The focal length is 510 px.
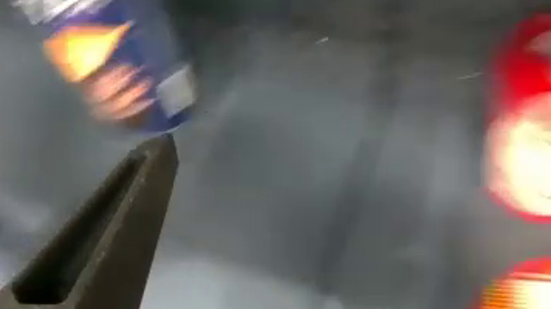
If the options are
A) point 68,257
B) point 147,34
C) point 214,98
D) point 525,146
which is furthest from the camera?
point 214,98

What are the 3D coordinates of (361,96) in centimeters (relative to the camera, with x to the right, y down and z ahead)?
(7.0, -4.7, 40.8)

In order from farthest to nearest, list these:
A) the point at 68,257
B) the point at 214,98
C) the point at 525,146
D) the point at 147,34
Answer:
the point at 214,98
the point at 147,34
the point at 525,146
the point at 68,257

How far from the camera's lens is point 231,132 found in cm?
42.1

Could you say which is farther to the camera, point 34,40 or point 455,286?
point 34,40

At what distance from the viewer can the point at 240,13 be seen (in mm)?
391

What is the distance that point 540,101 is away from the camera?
28.0 centimetres

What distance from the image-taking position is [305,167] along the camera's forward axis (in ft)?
1.28

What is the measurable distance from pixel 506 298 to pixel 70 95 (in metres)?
0.41

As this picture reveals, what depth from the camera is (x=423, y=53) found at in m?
0.36

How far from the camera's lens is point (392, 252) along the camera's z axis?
1.101 ft

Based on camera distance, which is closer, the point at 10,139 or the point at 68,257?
the point at 68,257

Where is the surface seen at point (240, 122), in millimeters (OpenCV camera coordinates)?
(-27, -26, 426)

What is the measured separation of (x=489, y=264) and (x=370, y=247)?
0.08 metres

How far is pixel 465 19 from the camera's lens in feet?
1.08

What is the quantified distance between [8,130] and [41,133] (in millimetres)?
31

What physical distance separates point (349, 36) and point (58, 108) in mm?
265

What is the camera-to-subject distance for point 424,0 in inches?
12.96

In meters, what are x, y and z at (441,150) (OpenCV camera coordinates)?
(0.129, -0.003, 0.382)

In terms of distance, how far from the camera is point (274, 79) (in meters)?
0.42

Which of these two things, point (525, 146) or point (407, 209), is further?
point (407, 209)

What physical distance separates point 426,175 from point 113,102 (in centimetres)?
22.9

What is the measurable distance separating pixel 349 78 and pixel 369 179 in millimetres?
84
